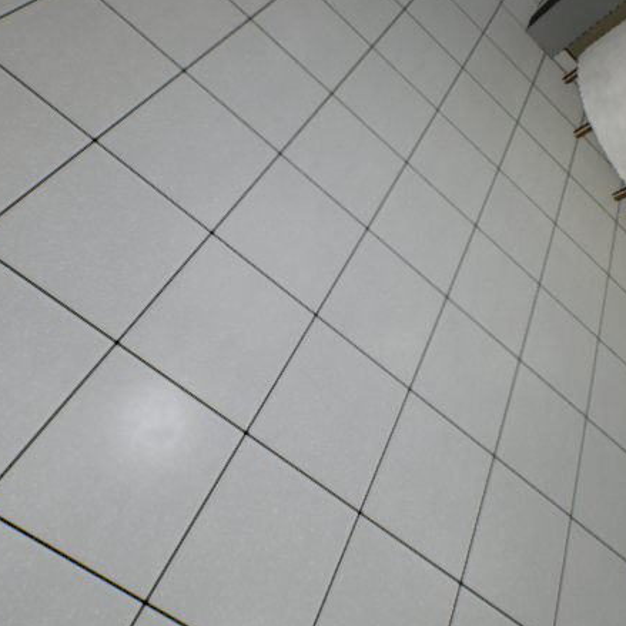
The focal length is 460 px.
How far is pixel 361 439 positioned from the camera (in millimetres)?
1742

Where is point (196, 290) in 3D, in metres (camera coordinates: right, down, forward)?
(-0.40, -0.09, 1.58)

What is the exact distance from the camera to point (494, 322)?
2.23m

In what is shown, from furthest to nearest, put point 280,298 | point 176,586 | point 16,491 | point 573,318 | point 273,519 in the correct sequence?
point 573,318 > point 280,298 > point 273,519 > point 176,586 > point 16,491

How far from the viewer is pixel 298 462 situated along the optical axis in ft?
5.29

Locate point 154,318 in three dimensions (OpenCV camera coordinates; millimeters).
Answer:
(-511, 9, 1499)

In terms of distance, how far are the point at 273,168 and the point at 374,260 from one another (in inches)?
23.0

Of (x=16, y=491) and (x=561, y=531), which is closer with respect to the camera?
(x=16, y=491)

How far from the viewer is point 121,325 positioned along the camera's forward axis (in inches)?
57.0

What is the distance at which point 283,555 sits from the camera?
59.8 inches

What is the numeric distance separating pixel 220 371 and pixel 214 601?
64 centimetres

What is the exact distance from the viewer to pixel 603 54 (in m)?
2.88

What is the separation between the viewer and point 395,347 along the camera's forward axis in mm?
1916

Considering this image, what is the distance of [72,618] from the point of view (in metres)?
1.25

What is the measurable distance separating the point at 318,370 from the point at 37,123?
4.18ft

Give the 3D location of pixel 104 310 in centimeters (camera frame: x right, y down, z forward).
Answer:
(-64, -2, 144)

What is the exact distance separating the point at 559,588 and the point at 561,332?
1.16 meters

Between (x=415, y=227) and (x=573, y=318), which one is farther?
(x=573, y=318)

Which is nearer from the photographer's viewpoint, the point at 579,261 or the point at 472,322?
the point at 472,322

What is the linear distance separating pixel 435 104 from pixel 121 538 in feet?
8.00

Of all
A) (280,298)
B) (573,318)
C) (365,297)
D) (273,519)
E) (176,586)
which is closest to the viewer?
(176,586)

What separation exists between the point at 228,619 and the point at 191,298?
95cm

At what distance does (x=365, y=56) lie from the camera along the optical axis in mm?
2289
